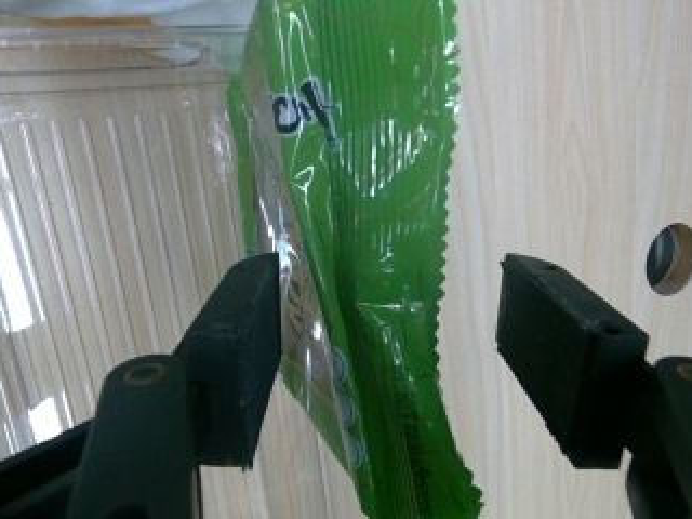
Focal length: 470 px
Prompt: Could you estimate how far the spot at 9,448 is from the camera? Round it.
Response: Estimated at 20 cm.

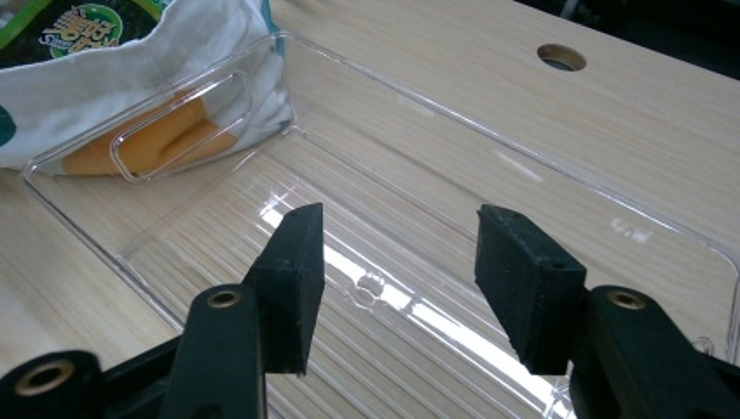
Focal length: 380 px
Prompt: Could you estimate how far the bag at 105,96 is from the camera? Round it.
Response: Estimated at 19 cm.

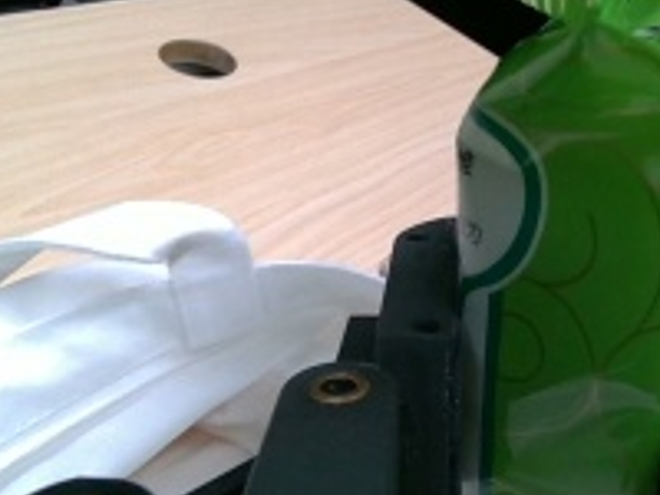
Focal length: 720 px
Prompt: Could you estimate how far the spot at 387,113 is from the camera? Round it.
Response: Estimated at 51 cm.

